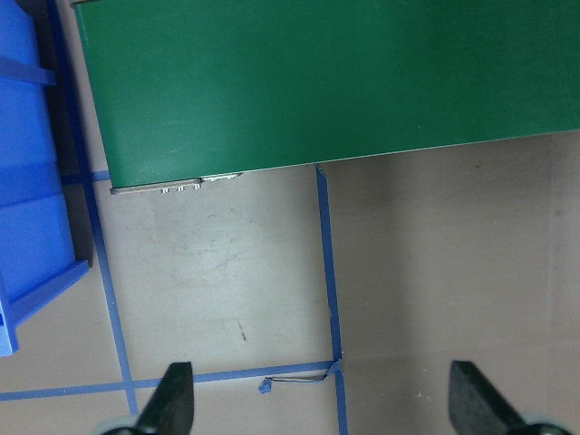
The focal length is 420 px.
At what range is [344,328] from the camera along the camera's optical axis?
46.8 centimetres

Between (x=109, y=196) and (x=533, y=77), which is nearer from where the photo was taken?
(x=533, y=77)

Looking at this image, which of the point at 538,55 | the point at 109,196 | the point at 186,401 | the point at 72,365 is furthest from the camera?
the point at 72,365

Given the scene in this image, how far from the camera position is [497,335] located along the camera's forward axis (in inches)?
18.57

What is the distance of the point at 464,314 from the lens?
0.47 m

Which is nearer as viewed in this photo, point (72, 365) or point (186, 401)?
point (186, 401)

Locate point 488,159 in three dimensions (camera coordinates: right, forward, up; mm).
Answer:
(201, 432, 61)

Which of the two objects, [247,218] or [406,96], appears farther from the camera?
[247,218]

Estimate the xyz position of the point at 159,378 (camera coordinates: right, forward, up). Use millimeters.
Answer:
(-151, 478, -181)

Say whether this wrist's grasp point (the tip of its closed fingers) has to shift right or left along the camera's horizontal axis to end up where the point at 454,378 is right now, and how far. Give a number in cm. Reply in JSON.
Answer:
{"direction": "right", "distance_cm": 4.2}

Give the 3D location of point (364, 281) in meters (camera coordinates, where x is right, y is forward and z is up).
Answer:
(0.079, 0.457, -0.068)

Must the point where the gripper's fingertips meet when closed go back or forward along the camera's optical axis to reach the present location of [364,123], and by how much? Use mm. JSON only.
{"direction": "forward", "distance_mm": 193}

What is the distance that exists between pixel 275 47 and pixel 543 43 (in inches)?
8.65

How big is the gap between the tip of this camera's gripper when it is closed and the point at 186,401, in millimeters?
53

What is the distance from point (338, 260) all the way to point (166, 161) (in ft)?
0.67

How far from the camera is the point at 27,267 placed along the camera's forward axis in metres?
0.36

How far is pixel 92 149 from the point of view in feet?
1.39

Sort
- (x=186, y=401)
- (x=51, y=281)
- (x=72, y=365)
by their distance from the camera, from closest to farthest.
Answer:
(x=186, y=401) < (x=51, y=281) < (x=72, y=365)

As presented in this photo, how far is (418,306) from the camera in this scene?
0.46 meters

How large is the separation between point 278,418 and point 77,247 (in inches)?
11.64

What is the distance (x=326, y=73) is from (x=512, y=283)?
12.08 inches

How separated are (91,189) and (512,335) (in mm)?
484

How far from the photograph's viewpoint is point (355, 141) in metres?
0.35

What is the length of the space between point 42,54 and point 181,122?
17.7 centimetres

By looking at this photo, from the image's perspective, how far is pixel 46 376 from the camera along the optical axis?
475 mm

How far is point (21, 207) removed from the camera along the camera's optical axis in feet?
1.18

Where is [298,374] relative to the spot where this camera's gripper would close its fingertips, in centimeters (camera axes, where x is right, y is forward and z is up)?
(-0.5, 31.8, -11.9)
